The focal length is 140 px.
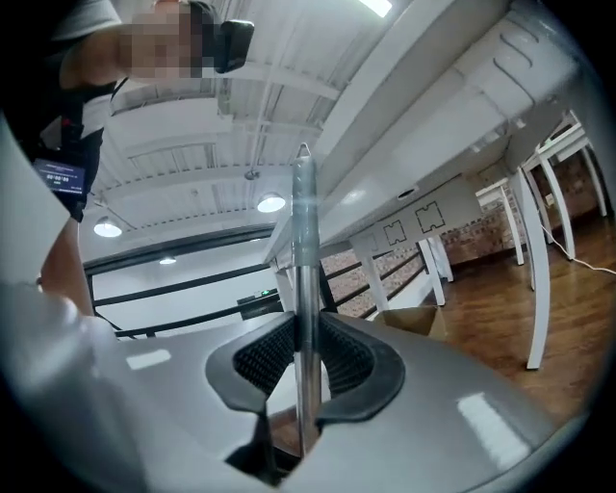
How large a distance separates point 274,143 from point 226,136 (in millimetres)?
947

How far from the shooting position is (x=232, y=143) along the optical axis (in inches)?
77.04

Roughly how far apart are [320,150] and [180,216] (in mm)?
4586

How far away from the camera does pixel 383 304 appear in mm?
694

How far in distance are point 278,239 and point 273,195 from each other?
2.086 meters

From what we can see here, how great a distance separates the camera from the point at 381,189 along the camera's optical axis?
106 millimetres

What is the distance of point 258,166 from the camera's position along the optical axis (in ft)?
8.728

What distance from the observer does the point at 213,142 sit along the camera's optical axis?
4.961 feet

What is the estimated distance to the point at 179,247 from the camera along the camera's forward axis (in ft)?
1.833

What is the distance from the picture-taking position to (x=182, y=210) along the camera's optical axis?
2917mm

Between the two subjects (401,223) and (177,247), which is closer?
(401,223)

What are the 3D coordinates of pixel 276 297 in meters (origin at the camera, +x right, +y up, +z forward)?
(-0.164, -0.268, 0.695)

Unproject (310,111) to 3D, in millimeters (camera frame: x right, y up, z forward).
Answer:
(15, 2079, 1814)

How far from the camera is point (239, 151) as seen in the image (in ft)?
7.111

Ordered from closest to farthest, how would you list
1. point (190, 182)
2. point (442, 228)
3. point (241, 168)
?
1. point (442, 228)
2. point (190, 182)
3. point (241, 168)

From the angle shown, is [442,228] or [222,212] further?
[222,212]

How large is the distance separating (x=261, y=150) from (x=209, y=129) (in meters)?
1.138
